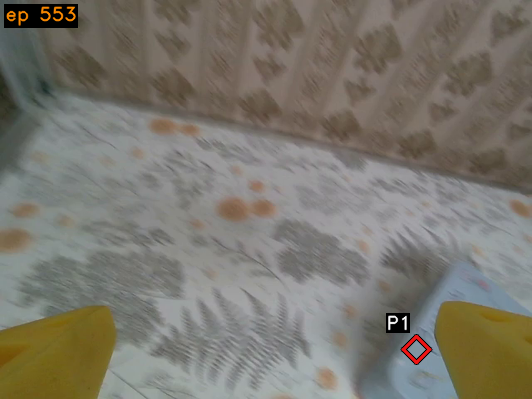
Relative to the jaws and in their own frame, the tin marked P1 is 0.126 m to the right, 0.168 m down and 0.127 m forward.
